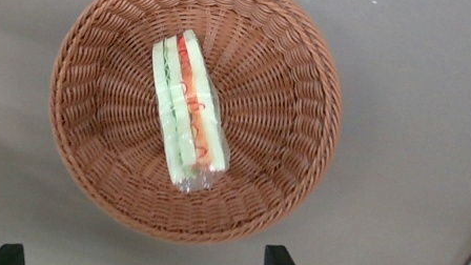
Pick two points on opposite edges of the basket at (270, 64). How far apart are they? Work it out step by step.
Physical size ≈ 28.8 cm
Edges: (50, 103), (340, 103)
Apparent size = 340 - 50 = 290 px
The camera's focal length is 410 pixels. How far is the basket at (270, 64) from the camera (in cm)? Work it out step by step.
Distance = focal length * physical size / apparent size = 410 * 28.8 / 290 = 40.7 cm
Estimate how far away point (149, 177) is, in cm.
48.1
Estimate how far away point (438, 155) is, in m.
0.451
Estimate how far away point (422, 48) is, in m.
0.417
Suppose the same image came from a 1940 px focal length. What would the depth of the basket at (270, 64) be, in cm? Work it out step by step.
Distance = focal length * physical size / apparent size = 1940 * 28.8 / 290 = 192.7 cm
